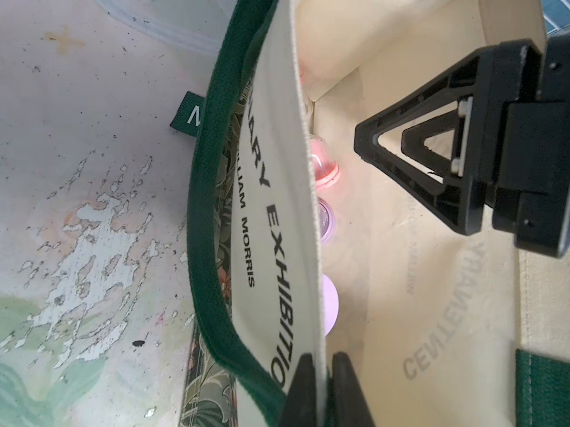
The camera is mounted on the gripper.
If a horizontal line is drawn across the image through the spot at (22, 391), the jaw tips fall above it.
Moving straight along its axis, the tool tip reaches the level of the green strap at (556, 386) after 34mm.
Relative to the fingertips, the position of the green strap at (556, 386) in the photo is lower.
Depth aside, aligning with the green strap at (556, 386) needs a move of 121mm right and 78mm down.
